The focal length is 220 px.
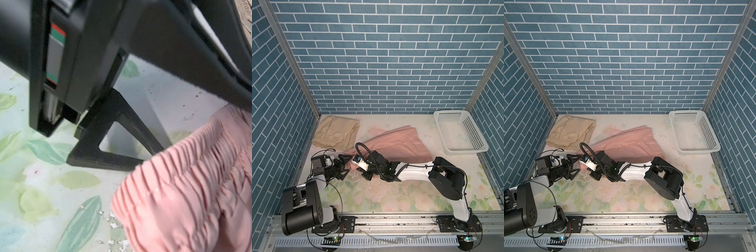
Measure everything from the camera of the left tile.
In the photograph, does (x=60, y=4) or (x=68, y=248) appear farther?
(x=68, y=248)

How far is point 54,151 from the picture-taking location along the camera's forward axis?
226mm

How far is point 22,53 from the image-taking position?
0.388ft

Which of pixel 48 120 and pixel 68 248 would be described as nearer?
pixel 48 120

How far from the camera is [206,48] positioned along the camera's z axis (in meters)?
0.08

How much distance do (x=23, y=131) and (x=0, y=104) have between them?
1.92 inches

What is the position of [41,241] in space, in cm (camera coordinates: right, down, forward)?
(-6.3, 8.5, 18.2)

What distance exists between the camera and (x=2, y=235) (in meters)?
0.19

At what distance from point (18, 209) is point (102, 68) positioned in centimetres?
15.9

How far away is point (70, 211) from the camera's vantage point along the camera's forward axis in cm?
19.1

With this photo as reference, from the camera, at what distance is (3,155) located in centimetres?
23.3

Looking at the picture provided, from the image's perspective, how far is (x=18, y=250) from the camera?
18.2cm

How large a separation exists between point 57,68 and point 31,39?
0.01 metres

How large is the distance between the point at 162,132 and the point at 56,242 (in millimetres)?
125

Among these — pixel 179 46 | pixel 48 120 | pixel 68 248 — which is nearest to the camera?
pixel 179 46

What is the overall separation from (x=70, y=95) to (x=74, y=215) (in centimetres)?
11.4

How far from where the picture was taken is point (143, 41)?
7.6 centimetres

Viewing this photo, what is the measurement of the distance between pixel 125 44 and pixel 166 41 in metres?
0.01

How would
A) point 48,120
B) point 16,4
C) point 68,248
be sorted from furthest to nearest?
point 68,248 > point 48,120 > point 16,4

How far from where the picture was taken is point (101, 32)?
0.08 m

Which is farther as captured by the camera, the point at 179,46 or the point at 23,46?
the point at 23,46

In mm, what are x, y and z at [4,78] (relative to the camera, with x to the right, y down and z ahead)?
(-137, -51, 295)

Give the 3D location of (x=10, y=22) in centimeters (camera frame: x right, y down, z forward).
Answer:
(-4.9, -4.2, 11.2)
